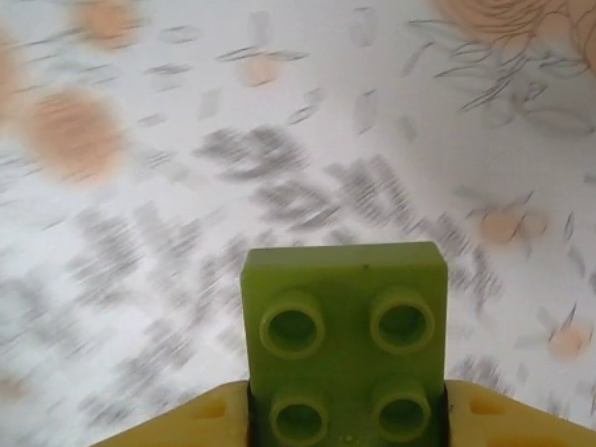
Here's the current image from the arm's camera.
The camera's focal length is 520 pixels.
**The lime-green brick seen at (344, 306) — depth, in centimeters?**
7.9 cm, roughly.

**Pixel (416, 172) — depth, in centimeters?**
15.9 cm, roughly.

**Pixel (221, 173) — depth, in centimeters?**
16.7 cm, roughly.

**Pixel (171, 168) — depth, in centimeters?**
16.9 cm, roughly.

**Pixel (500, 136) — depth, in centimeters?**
15.4 cm, roughly.

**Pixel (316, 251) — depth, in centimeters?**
8.4 cm, roughly.

